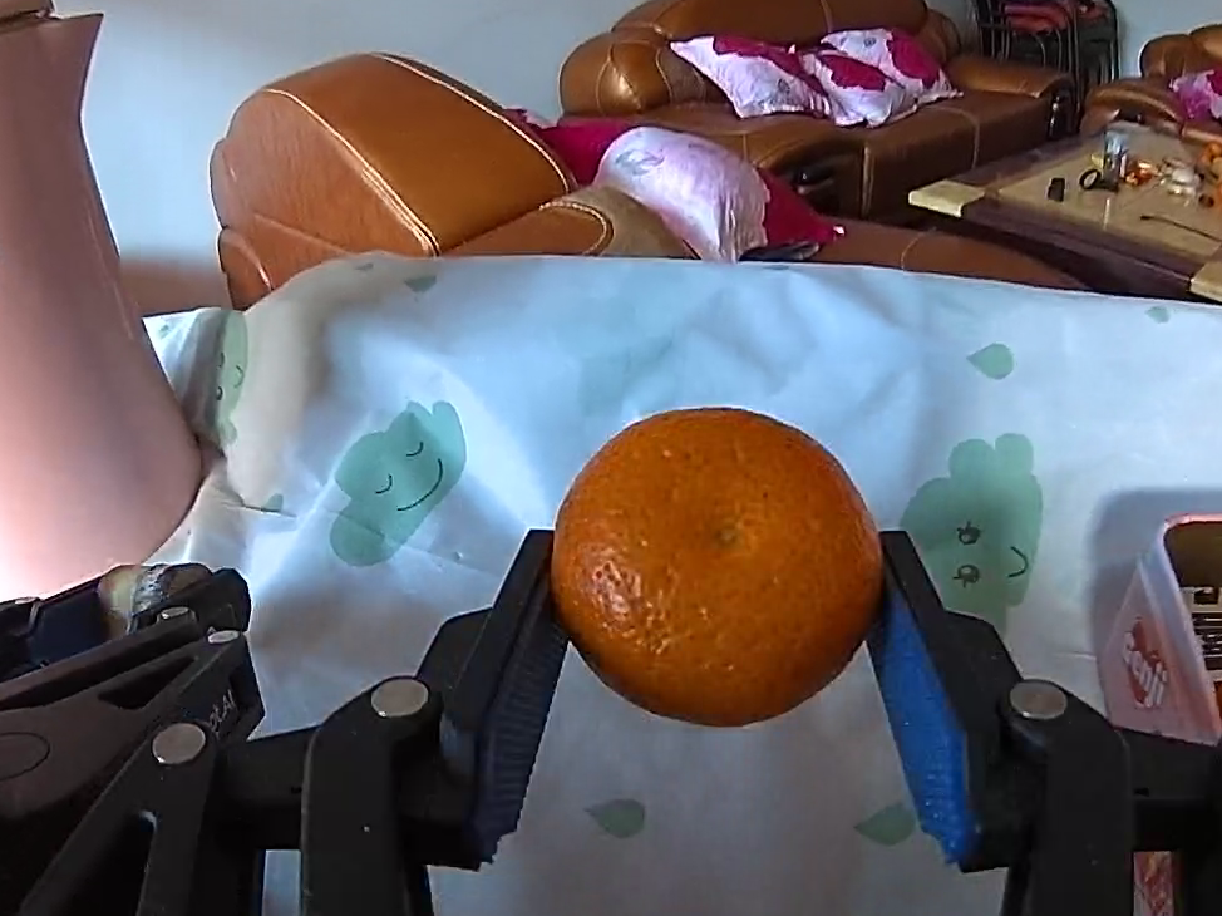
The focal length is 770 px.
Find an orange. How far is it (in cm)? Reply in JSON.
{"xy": [713, 560], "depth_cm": 9.2}
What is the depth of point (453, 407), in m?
0.255
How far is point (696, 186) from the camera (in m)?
1.259
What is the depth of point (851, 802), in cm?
15.8
